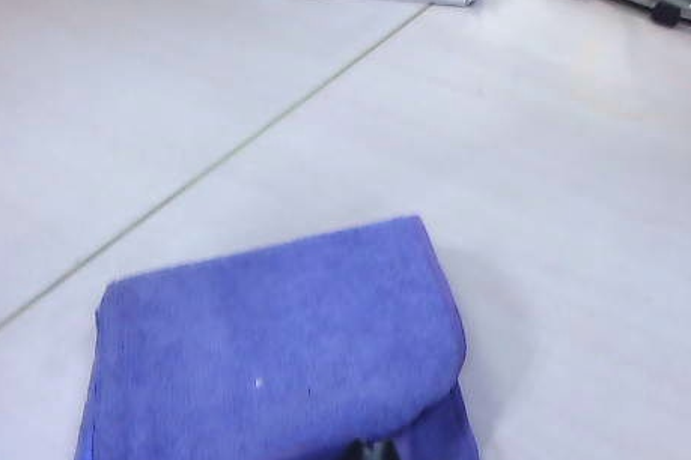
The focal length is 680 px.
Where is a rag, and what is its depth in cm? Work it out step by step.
Pixel: (276, 366)
Edges: (91, 381), (458, 381)
Size in the image = 458 - 91 = 367 px
True size ≈ 15.5 cm
Depth = focal length * true size / size in the image = 680 * 15.5 / 367 = 28.7 cm
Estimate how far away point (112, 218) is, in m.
0.398
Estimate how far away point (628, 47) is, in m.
0.575
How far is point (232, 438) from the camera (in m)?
0.273
